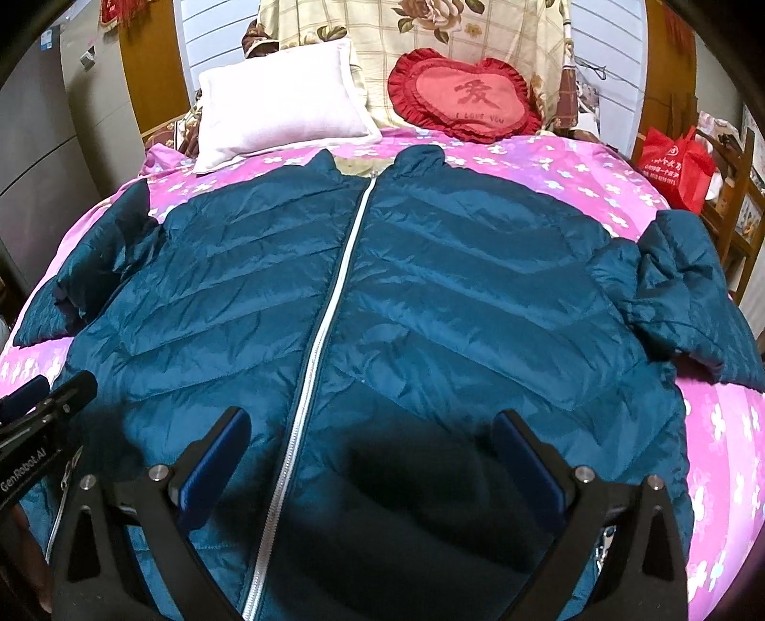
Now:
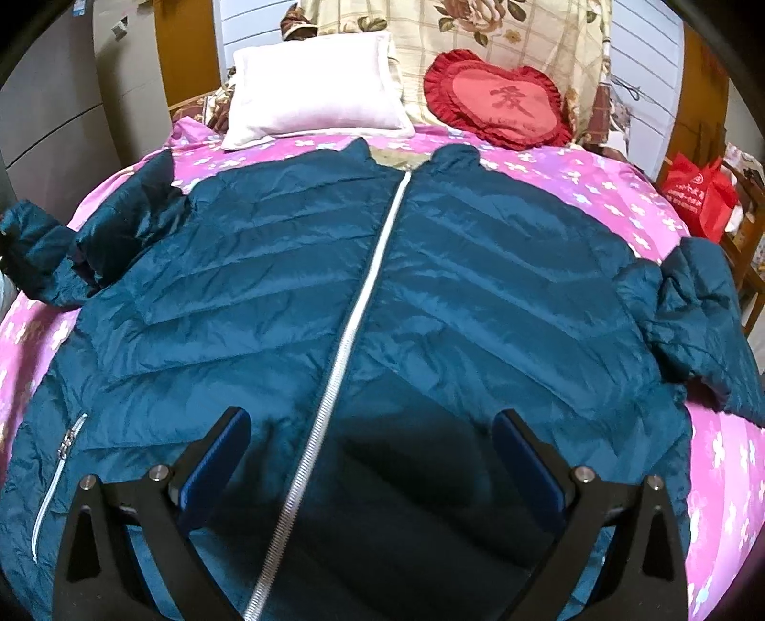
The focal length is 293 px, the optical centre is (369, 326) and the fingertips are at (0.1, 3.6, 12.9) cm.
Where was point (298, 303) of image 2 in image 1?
[267, 322]
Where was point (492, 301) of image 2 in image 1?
[458, 300]
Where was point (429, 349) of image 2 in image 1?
[394, 356]
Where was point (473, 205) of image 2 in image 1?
[437, 205]
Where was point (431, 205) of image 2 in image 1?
[395, 210]
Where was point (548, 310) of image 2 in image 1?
[517, 303]
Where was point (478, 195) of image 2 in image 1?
[442, 194]
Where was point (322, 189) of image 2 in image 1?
[287, 206]
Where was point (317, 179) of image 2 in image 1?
[282, 196]
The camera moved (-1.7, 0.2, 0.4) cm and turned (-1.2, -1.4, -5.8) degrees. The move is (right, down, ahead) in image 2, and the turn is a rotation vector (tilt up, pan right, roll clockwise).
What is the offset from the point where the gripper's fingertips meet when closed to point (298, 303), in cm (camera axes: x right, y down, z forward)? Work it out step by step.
In image 1: (267, 322)
Lens distortion: too large to triangulate
Estimated depth ≈ 18.8 cm
Right of the camera = (x - centre x) * depth / focal length = (298 - 369) * 18.8 / 293 = -4.6 cm
Down from the camera = (y - centre y) * depth / focal length = (303 - 326) * 18.8 / 293 = -1.5 cm
Offset = (right, down, depth) - fingertips = (-4.6, -1.5, 18.8) - (0.1, 3.6, 12.9) = (-4.7, -5.1, 5.9) cm
Is that point where the fingertips would close? no
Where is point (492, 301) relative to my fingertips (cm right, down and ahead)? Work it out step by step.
In image 1: (458, 300)
Lens distortion: too large to triangulate
Estimated depth ≈ 18.9 cm
Right of the camera ≈ 8.5 cm
Down from the camera ≈ -1.7 cm
Offset = (right, down, depth) - fingertips = (8.5, -1.7, 18.9) - (0.1, 3.6, 12.9) = (8.4, -5.3, 6.0) cm
Is that point where the fingertips would close? no
